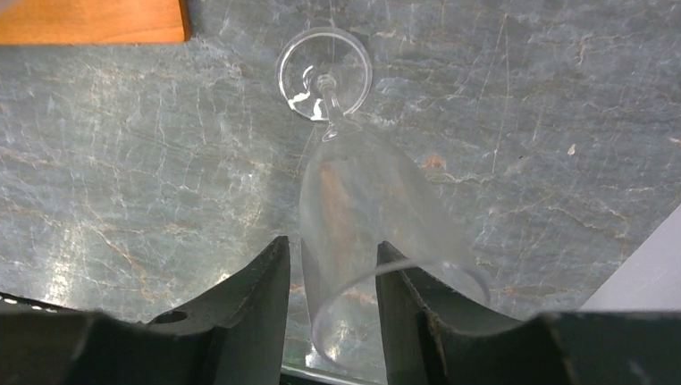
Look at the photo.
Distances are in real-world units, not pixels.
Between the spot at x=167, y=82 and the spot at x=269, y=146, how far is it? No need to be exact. about 8 centimetres
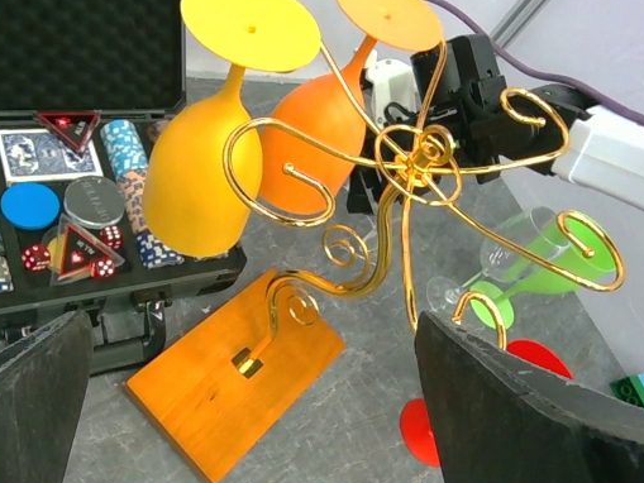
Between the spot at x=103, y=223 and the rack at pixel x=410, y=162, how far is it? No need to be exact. about 32 centimetres
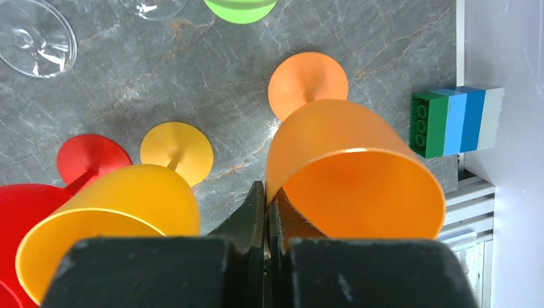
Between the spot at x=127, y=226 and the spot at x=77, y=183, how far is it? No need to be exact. about 12 centimetres
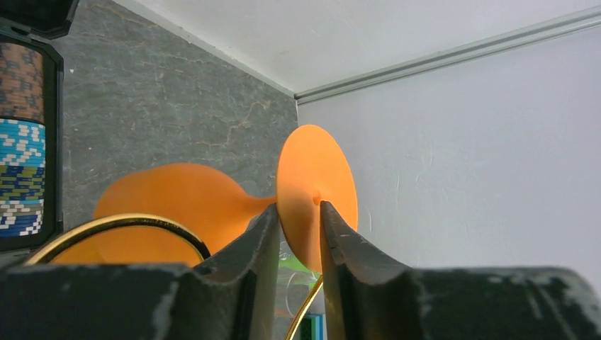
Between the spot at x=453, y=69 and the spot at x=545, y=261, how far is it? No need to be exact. about 44 centimetres
